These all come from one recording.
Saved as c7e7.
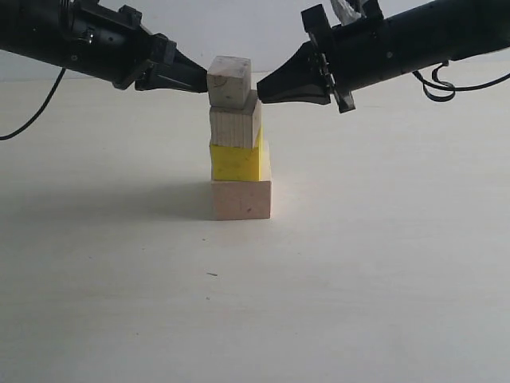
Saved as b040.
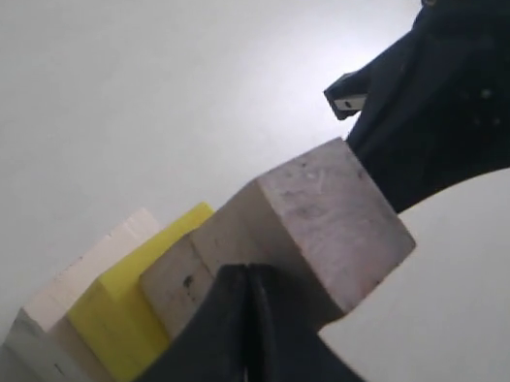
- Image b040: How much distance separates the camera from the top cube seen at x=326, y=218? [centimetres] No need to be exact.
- approximately 13 centimeters
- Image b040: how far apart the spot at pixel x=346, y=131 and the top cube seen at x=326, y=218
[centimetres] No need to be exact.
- approximately 41 centimeters
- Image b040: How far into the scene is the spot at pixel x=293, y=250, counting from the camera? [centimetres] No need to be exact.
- approximately 12 centimeters
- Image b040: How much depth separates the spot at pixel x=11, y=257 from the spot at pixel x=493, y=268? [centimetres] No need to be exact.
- approximately 24 centimeters
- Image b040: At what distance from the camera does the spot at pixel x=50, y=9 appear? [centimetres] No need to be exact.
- approximately 40 centimeters
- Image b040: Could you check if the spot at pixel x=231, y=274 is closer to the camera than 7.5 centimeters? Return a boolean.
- false
